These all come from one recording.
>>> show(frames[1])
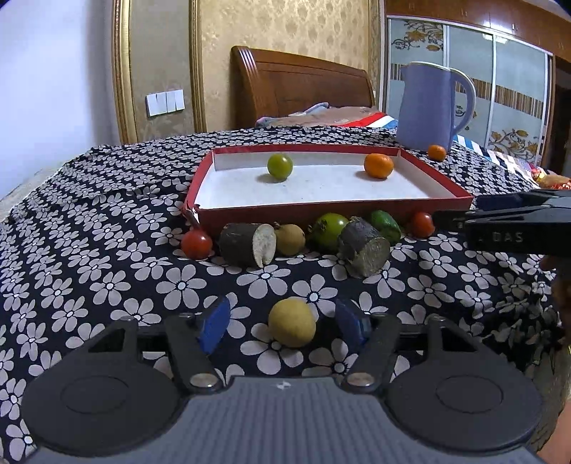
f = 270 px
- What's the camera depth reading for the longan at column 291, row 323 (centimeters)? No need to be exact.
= 14
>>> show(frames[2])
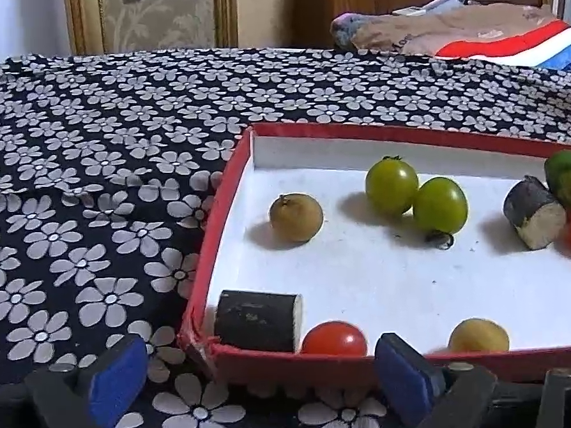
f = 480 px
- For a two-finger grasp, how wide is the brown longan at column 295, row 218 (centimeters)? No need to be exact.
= 3
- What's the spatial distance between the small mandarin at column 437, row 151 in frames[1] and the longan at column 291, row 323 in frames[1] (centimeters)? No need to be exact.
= 54
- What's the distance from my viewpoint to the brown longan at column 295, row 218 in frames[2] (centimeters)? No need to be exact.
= 27
